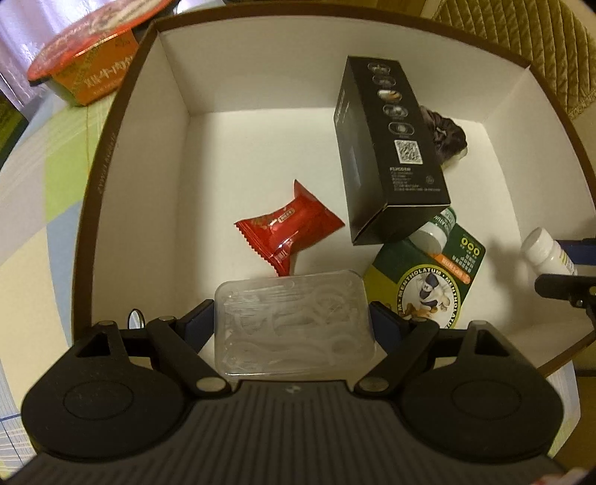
Which is farther out, the surface at (183,165) or the surface at (435,168)?
The surface at (183,165).

nearer the camera? the surface at (319,55) or the surface at (295,312)
The surface at (295,312).

what is distance between the surface at (183,165) and the surface at (435,168)
Measure in meters.
0.192 m.

